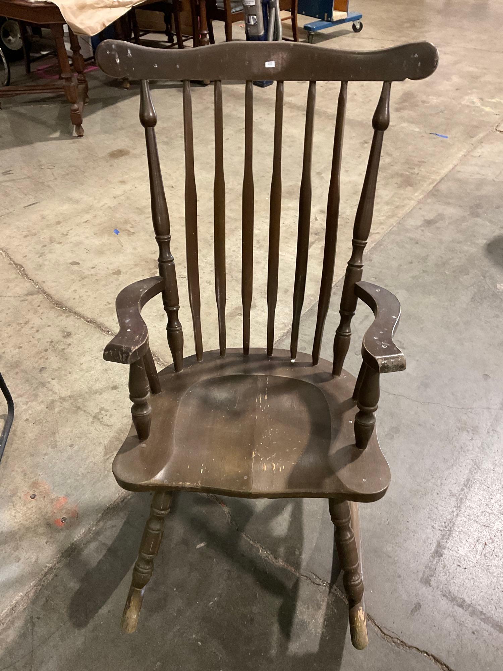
which nearer the turned table leg at pixel (67, 78) or the chair seat at pixel (253, 432) = chair seat
